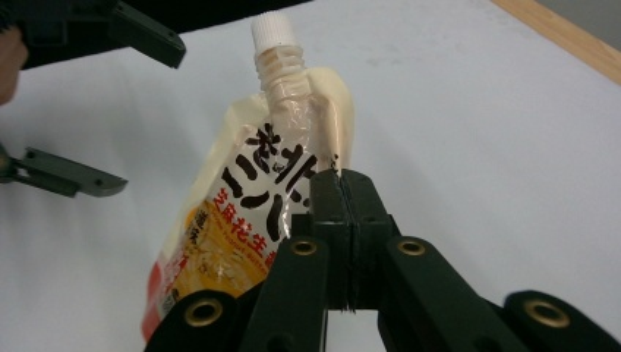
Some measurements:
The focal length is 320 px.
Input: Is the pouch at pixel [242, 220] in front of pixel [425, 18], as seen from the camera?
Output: yes
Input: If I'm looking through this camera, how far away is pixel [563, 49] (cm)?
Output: 31.2 centimeters from the camera.
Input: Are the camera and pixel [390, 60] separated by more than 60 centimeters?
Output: no
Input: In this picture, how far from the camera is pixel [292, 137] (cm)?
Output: 11.9 centimeters.
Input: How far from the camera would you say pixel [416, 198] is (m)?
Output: About 0.218 meters.
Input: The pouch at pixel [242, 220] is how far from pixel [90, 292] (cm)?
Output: The distance is about 13.0 centimeters.
